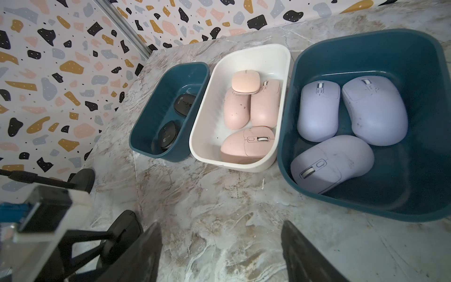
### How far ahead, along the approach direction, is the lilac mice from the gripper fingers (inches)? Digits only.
7.2

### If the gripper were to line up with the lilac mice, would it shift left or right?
right

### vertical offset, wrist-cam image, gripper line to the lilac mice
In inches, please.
up 0.7

